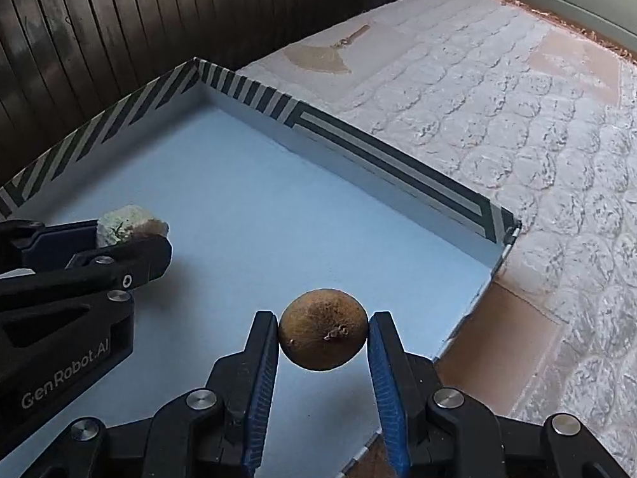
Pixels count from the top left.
Prompt: What width must the gripper clear to close on the brown kiwi?
Response: 2.6 centimeters

Prompt: I want to know how far the brown kiwi at (323, 329) is from the quilted mattress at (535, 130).
Response: 22.3 centimeters

Prompt: Identify the one closer to the camera: the brown kiwi or the quilted mattress.
Response: The brown kiwi

